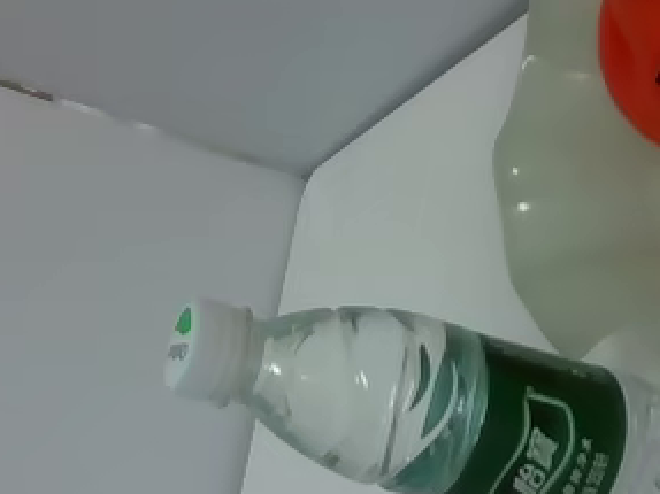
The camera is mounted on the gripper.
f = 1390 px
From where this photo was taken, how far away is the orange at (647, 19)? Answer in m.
approximately 0.461 m
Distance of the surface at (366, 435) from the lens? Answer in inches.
approximately 17.3 in
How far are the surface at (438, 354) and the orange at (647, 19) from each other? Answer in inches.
approximately 5.1 in
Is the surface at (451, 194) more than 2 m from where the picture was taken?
no
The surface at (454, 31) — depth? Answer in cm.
approximately 75.8 cm
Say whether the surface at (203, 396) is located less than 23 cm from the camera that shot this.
no
